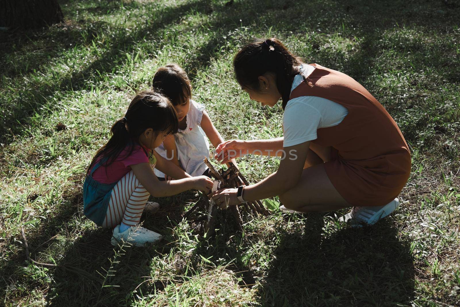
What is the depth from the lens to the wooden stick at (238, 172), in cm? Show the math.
Edge pixels: (228, 162), (248, 184)
True size parallel to the image plane ~ 21.4 cm
Apparent size = sqrt((248 - 228)**2 + (184 - 162)**2) = 30 px
Focal length ~ 360 px
Distance from the camera = focal length * true size / apparent size = 360 * 21.4 / 30 = 256.8 cm
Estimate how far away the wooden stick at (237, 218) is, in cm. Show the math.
Edge pixels: (233, 205), (241, 231)
True size parallel to the image plane ~ 18.0 cm
Apparent size = sqrt((241 - 233)**2 + (231 - 205)**2) = 27 px
Distance from the camera = focal length * true size / apparent size = 360 * 18.0 / 27 = 240.0 cm
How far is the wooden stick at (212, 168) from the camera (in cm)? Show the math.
Edge pixels: (203, 159), (220, 180)
True size parallel to the image plane ~ 17.5 cm
Apparent size = sqrt((220 - 203)**2 + (180 - 159)**2) = 27 px
Distance from the camera = focal length * true size / apparent size = 360 * 17.5 / 27 = 233.3 cm
